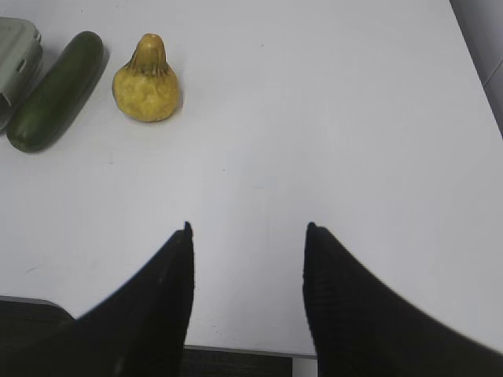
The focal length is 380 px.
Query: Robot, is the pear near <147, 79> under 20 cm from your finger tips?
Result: No
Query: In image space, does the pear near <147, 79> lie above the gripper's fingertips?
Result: Yes.
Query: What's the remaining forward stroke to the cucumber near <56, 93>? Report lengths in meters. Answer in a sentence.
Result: In the pointing direction, the distance still to close between the jaws and the cucumber near <56, 93> is 0.300 m.
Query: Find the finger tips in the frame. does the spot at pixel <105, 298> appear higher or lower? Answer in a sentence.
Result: The spot at pixel <105, 298> is lower in the frame.
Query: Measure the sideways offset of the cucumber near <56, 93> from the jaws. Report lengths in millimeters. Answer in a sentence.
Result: To line the gripper up with the cucumber near <56, 93>, it needs to move 191 mm to the left.
